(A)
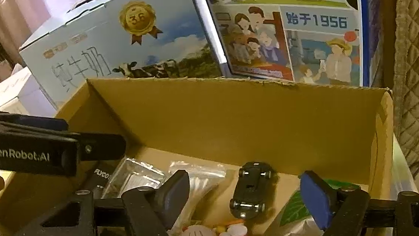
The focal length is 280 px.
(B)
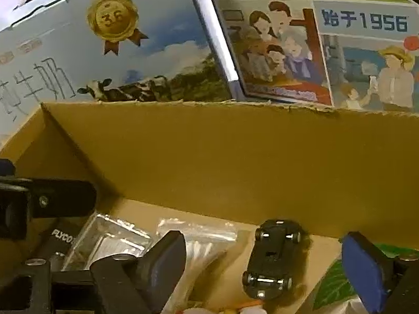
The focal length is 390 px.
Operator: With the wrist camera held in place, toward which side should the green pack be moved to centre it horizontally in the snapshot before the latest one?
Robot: Left
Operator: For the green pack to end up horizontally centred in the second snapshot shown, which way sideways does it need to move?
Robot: Left
